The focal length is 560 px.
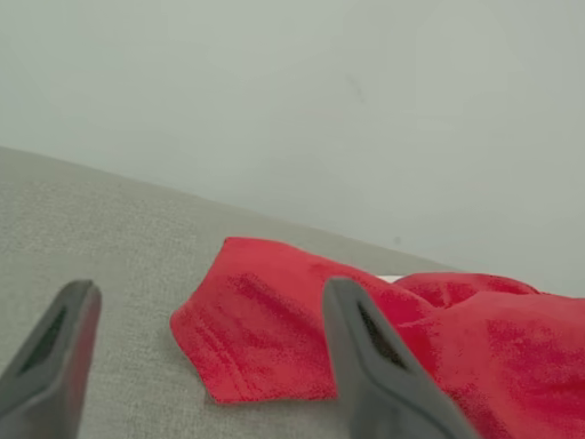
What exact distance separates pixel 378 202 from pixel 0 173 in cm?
48.4

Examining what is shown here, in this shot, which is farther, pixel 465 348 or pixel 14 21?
pixel 14 21

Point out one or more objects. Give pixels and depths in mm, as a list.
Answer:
- garment (552, 389): 226 mm

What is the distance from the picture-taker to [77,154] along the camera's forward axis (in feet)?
2.204

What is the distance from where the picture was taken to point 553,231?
2.592 ft

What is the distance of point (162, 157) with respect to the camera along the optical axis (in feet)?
2.243

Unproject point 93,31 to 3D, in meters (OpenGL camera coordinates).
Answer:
(-0.226, 0.214, -0.606)

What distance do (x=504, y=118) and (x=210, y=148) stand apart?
1.137 feet

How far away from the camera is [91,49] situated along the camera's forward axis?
2.018 ft

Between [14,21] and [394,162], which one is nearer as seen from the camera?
[14,21]

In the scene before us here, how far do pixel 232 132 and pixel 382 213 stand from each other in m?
0.222

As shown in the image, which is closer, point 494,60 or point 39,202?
point 39,202

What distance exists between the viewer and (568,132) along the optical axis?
2.374 ft

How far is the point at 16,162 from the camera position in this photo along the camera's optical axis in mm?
395

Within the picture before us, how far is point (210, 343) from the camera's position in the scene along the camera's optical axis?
250 mm

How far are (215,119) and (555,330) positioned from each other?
20.03 inches

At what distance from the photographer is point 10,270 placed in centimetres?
28.8

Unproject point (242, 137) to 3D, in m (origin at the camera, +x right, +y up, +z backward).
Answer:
(-0.063, 0.099, -0.682)
